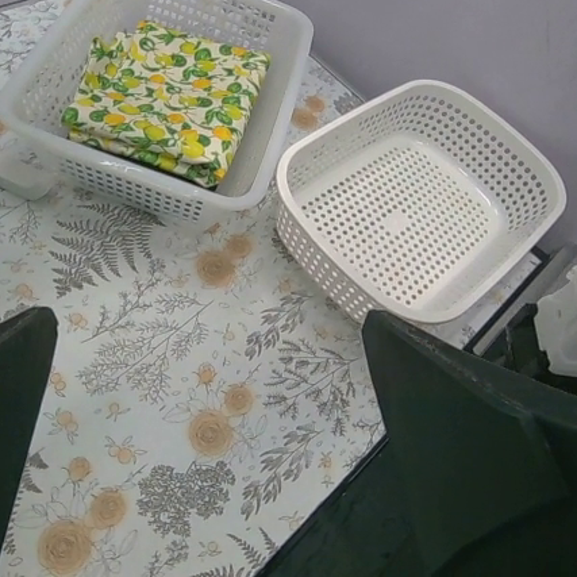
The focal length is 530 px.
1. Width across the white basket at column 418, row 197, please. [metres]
Approx. 0.242 m.
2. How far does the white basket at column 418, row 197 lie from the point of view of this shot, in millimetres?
Approx. 686 mm.
